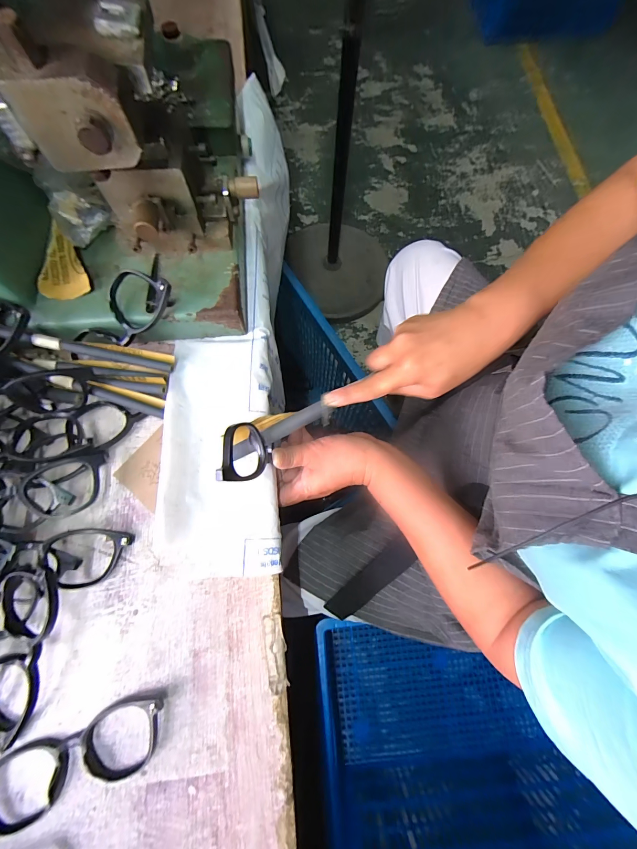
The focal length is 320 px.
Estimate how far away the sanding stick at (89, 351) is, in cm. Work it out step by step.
Opposite edges: (22, 338), (174, 363)
Actual span ≈ 14.5 cm
Apparent span = √((174 - 22)² + (363 - 338)²) = 154 px
Depth = focal length × actual span / apparent span = 320 × 14.5 / 154 = 30.1 cm
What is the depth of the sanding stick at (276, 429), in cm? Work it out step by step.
Opposite edges: (233, 445), (332, 409)
Actual span ≈ 9.9 cm
Apparent span = √((332 - 233)² + (445 - 409)²) = 105 px
Depth = focal length × actual span / apparent span = 320 × 9.9 / 105 = 30.2 cm
